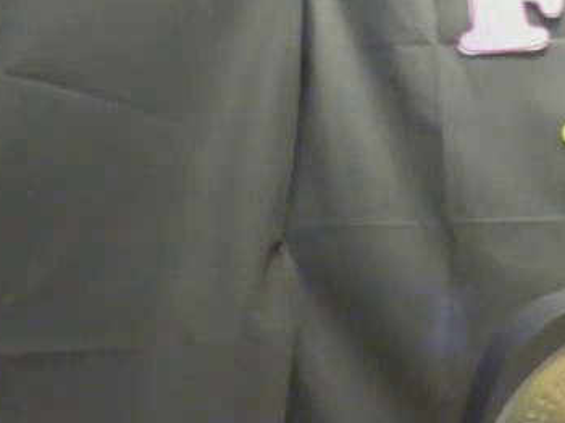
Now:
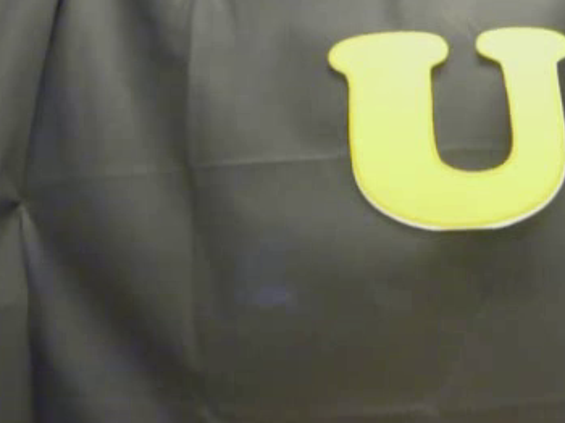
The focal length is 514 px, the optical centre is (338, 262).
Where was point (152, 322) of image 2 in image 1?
[409, 352]
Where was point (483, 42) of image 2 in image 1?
out of view
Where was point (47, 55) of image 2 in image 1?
[297, 110]
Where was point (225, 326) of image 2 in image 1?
[476, 357]
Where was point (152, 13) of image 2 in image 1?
[398, 81]
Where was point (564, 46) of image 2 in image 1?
out of view
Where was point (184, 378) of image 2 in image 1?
[432, 402]
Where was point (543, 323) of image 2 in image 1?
out of view
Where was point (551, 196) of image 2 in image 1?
out of view
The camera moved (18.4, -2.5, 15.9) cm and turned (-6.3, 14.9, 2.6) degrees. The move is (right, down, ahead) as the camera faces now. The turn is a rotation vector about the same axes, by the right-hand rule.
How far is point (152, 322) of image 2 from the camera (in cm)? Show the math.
Match in image 1: (409, 352)
Lens distortion: too large to triangulate
Depth ≈ 76.5 cm
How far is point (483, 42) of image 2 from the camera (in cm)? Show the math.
Match in image 1: out of view, so can't triangulate
Depth ≈ 66.8 cm
